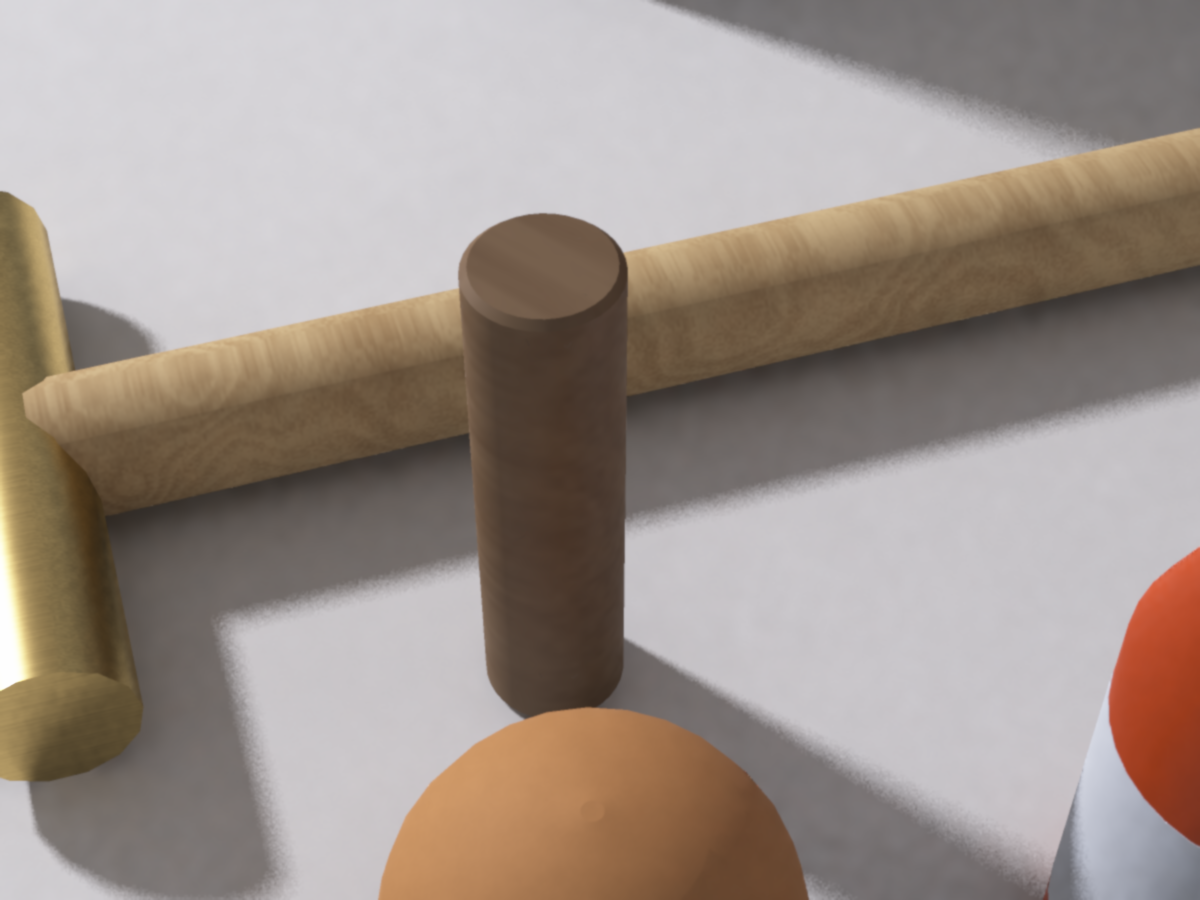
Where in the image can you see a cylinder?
[548,455]

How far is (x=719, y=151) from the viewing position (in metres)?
0.422

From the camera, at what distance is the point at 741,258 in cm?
36.4

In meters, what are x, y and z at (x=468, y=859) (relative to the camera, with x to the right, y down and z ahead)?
(-0.016, 0.050, 0.256)

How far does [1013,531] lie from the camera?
1.172 ft

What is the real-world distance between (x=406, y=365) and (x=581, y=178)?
0.267ft

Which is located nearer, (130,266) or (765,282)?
(765,282)

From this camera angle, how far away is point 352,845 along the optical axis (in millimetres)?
317

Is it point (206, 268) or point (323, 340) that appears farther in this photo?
point (206, 268)

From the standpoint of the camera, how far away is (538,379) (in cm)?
27.3

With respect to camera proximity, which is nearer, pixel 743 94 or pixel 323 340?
pixel 323 340

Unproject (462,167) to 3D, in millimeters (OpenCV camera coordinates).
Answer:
(-27, -56, 419)

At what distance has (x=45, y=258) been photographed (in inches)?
14.79

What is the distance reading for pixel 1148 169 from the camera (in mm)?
379

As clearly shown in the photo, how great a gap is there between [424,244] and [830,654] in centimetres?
11.9

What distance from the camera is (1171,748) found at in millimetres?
242

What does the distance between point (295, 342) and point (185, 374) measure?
0.062ft

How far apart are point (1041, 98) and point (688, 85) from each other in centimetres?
7.2
